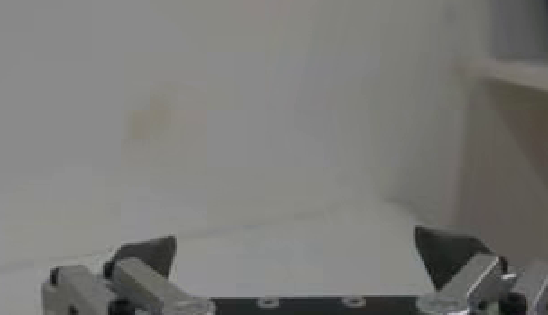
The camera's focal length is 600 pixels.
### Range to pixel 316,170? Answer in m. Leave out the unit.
0.714

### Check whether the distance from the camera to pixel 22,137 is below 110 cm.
yes

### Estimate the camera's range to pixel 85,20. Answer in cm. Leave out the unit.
61.3

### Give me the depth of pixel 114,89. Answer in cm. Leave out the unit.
63.7

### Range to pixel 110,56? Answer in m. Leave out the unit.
0.628

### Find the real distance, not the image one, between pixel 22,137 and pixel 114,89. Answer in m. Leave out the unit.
0.109

